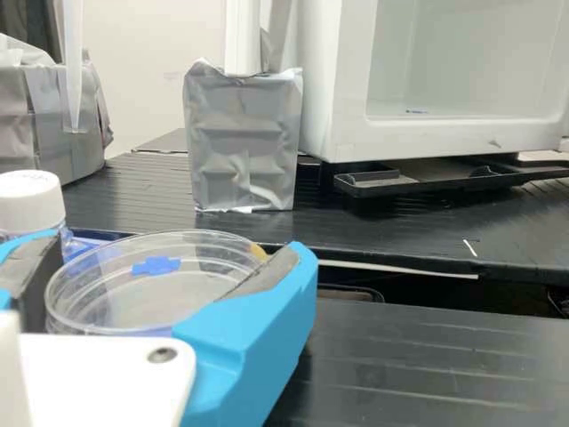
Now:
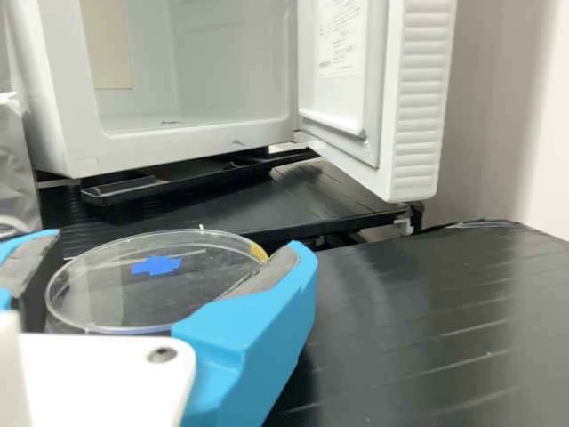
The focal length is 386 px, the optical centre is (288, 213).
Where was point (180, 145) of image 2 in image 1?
[433, 139]
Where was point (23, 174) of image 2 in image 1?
[289, 152]
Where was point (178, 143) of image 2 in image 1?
[432, 137]
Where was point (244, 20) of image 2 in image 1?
out of view
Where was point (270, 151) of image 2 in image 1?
[521, 159]
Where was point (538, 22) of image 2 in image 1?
out of view
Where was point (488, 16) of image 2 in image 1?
out of view
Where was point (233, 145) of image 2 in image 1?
[488, 146]
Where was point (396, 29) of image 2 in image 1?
out of view
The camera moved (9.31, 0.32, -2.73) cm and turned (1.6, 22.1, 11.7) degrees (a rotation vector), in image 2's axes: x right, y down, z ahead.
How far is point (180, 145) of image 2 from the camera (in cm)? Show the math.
Same point in image 1: (433, 139)
Lens distortion: small
Corrected for the turn = (433, 139) rotated by (-1.6, -22.1, -11.7) degrees = (263, 143)
Disparity in x = 263 - 180 = 83 px
Pixels from centre = 263 - 288 = -25 px
Depth = (focal length × move right - pixels from centre × move ahead) / disparity = (386 × 9.31 - (-25) × (-2.73)) / 83 = (3593.66 - 68.25) / 83 = 3525.41 / 83 = 42.5 cm
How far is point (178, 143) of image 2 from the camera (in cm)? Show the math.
Same point in image 1: (432, 137)
Lens distortion: small
Corrected for the turn = (432, 137) rotated by (-1.6, -22.1, -11.7) degrees = (262, 141)
Disparity in x = 262 - 178 = 84 px
Pixels from centre = 262 - 288 = -26 px
Depth = (focal length × move right - pixels from centre × move ahead) / disparity = (386 × 9.31 - (-26) × (-2.73)) / 84 = (3593.66 - 70.98) / 84 = 3522.68 / 84 = 41.9 cm
